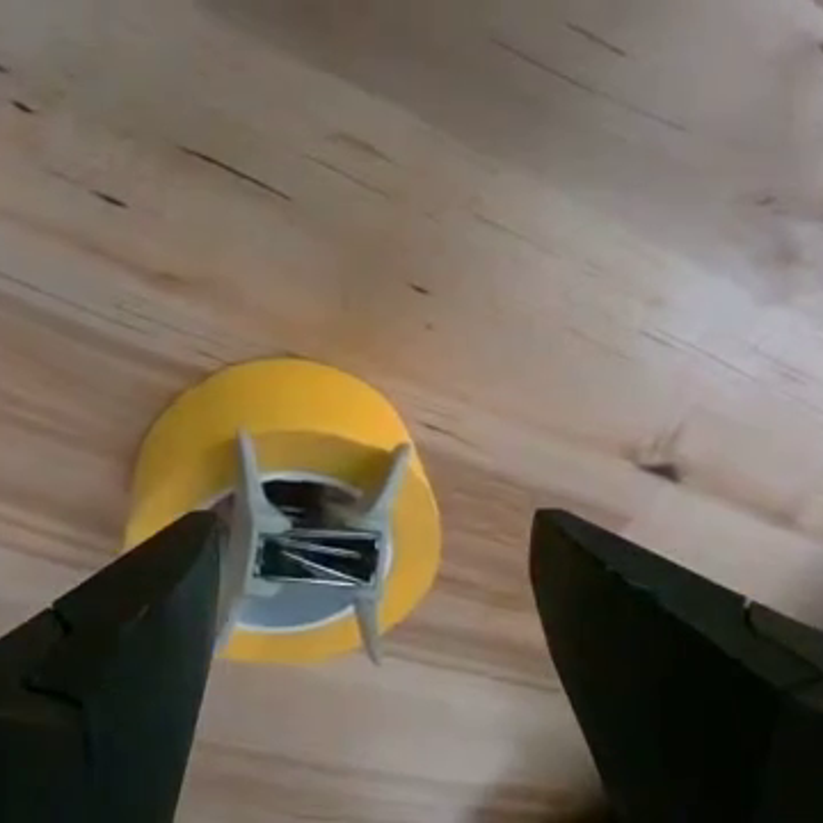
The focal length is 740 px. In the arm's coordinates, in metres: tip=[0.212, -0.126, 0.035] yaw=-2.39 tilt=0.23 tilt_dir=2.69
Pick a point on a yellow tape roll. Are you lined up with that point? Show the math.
Yellow tape roll: pixel (289, 504)
Going straight down, the gripper lands at: (364, 422)
Offset right in the image ≈ -0.014 m
Offset up in the image ≈ -0.013 m
Image right, in the arm's axes = (cos(yaw), sin(yaw)) = (cos(-2.39), sin(-2.39)) = (-0.731, -0.683)
Image up, in the arm's axes = (-sin(yaw), cos(yaw)) = (0.683, -0.731)
Move = offset right · image right + offset up · image up = -0.014 · (-0.731, -0.683) + (-0.013) · (0.683, -0.731) = (0.001, 0.019) m
New position = tip + move = (0.212, -0.126) + (0.001, 0.019) = (0.213, -0.107) m
Distance to move = √(0.001² + 0.019²) = 0.019 m
Lined up (within 0.02 m)? 0.019 < 0.02, so yes
